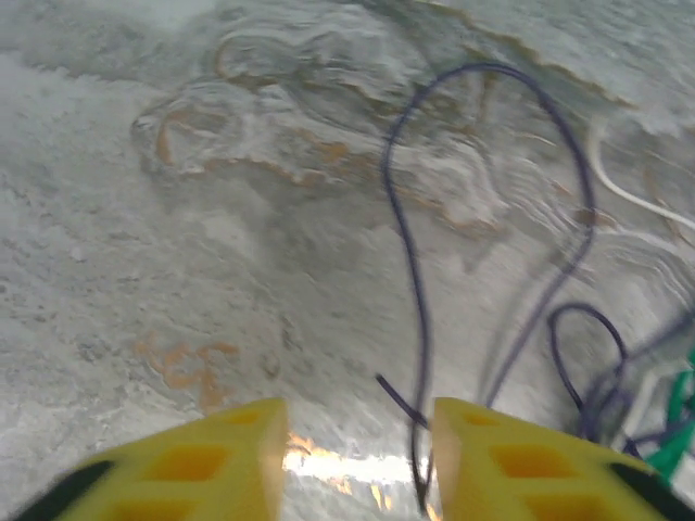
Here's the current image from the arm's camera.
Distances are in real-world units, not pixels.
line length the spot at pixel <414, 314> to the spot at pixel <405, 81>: 2.6 inches
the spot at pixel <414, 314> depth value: 4.8 inches
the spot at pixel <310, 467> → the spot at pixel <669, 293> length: 4.8 inches
